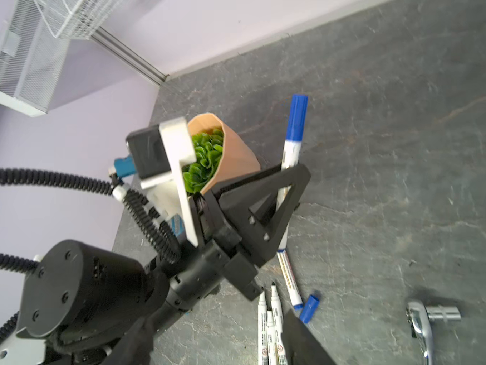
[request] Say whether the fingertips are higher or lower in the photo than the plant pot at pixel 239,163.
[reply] In the photo, the fingertips appear lower than the plant pot at pixel 239,163.
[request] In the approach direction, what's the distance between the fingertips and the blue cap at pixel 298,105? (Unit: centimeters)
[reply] 13.7 cm ahead.
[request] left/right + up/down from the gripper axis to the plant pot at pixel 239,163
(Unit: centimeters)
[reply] You'd move 3.7 cm right and 4.1 cm down.
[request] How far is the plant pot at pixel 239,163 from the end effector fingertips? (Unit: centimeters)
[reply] About 29.5 cm.
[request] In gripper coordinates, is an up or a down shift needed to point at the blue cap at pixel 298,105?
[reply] It's up.
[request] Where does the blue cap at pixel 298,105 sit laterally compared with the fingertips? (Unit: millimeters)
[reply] 66 mm right, approximately.
